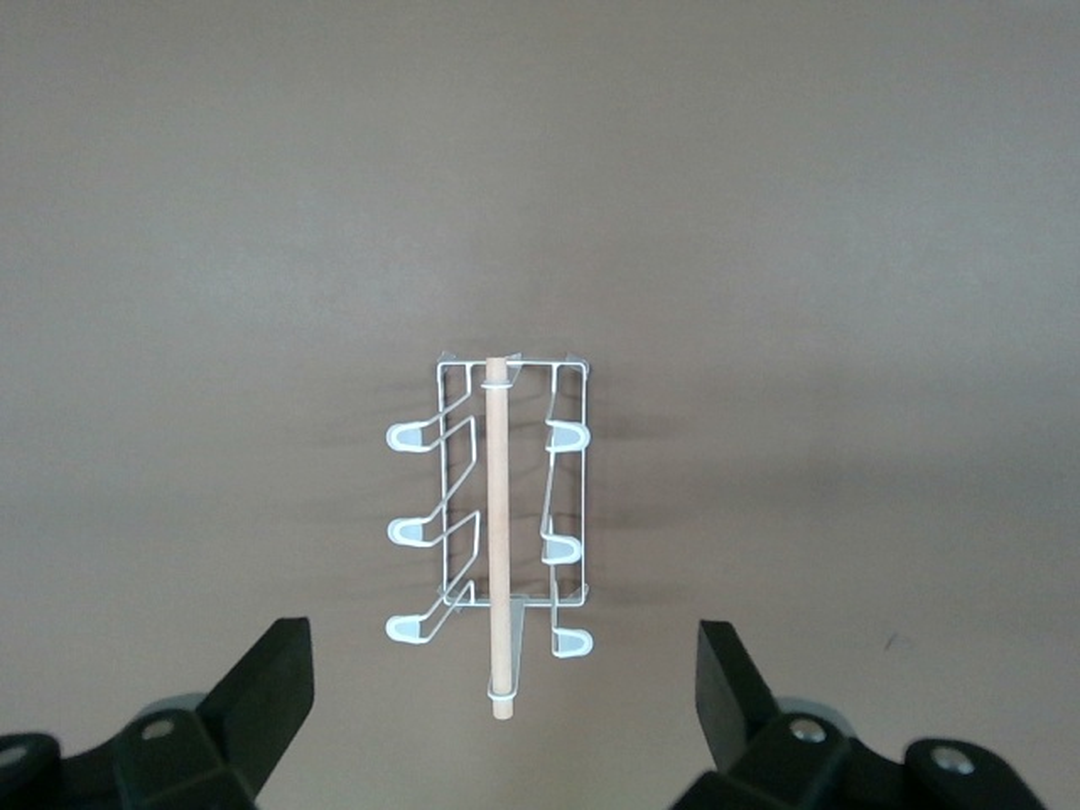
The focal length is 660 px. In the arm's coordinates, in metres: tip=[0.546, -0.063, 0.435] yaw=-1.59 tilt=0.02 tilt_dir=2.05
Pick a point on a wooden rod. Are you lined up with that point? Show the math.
Wooden rod: at (496, 363)
Where the gripper would land: (543, 434)
Error right in the image ≈ -0.024 m
Error up in the image ≈ 0.069 m
Image right, in the arm's axes = (cos(yaw), sin(yaw)) = (cos(-1.59), sin(-1.59)) = (-0.019, -1.000)
Image up, in the arm's axes = (-sin(yaw), cos(yaw)) = (1.000, -0.019)
Move = error right * image right + error up * image up = -0.024 * (-0.019, -1.000) + 0.069 * (1.000, -0.019) = (0.069, 0.023) m
New position = tip + move = (0.546, -0.063) + (0.069, 0.023) = (0.615, -0.040) m
Length of the move = sqrt(0.069^2 + 0.023^2) = 0.073 m
Lined up (within 0.02 m)? 0.073 >= 0.02, so no
